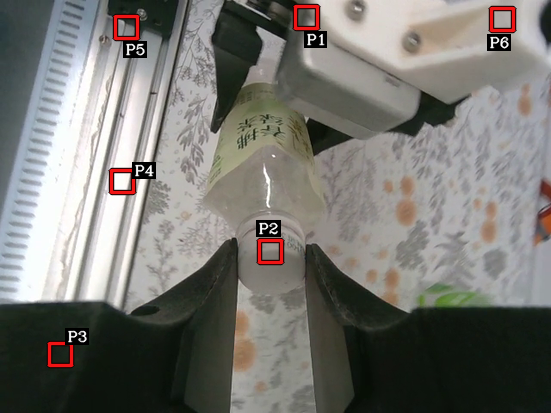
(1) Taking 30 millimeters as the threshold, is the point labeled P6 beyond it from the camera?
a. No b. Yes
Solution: b. Yes
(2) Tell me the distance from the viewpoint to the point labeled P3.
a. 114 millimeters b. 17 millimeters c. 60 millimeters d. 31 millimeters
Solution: d. 31 millimeters
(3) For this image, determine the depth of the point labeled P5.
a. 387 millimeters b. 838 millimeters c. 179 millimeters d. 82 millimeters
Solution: a. 387 millimeters
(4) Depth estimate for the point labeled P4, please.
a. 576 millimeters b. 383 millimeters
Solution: b. 383 millimeters
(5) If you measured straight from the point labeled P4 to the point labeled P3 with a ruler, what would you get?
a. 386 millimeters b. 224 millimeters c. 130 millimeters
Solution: a. 386 millimeters
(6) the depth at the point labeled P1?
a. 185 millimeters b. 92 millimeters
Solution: b. 92 millimeters
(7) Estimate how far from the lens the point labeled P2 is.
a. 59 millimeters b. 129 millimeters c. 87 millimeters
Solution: b. 129 millimeters
